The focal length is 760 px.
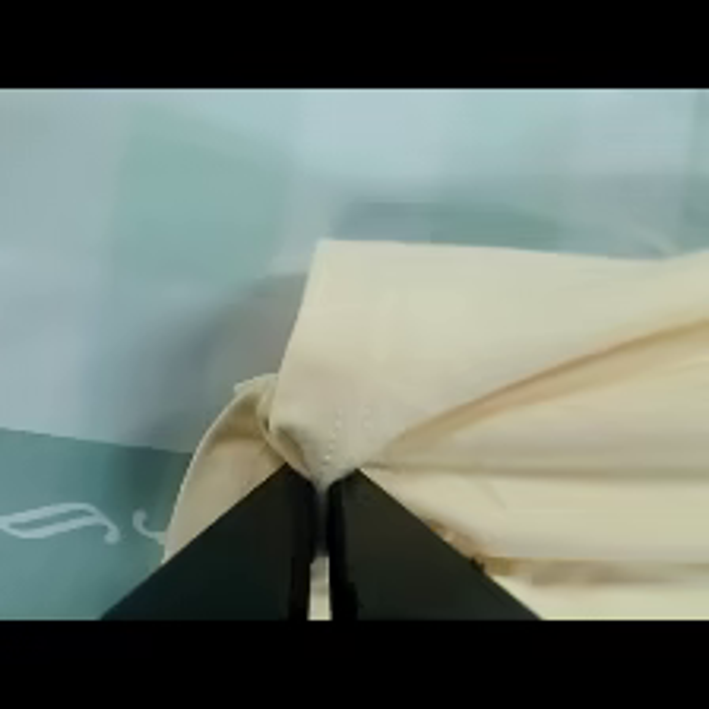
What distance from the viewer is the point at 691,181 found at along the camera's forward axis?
217mm

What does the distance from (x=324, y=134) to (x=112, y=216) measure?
0.178ft

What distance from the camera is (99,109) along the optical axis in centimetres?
16.8

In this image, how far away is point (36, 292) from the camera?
0.540ft

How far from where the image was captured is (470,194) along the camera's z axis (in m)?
0.195

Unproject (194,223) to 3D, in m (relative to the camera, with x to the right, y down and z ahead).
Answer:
(-0.031, -0.033, 0.175)

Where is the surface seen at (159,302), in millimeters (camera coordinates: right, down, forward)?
(-38, -15, 171)

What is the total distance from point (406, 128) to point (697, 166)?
90 millimetres

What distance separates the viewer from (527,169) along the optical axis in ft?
0.659

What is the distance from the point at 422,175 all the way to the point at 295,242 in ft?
0.125

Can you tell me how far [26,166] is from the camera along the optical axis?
0.537 feet

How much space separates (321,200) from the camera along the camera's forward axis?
184 millimetres

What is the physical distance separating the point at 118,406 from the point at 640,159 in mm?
155

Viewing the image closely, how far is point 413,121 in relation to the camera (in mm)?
191

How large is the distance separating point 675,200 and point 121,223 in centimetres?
15.2

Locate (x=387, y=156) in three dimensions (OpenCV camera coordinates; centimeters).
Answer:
(1.4, -5.2, 18.9)

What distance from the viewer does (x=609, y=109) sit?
0.208 metres

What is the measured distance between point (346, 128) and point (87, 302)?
0.075 meters
